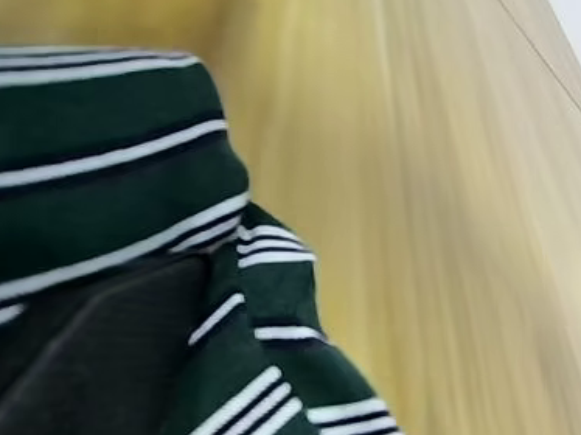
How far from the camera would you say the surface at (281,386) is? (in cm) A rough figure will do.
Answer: ~11 centimeters
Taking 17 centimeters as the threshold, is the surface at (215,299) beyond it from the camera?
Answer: no
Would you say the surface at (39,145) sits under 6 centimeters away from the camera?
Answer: no
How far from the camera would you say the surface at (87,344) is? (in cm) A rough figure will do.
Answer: ~7 centimeters
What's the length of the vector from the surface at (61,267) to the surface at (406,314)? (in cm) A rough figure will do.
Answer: ~12 centimeters
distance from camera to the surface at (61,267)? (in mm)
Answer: ~96 millimeters
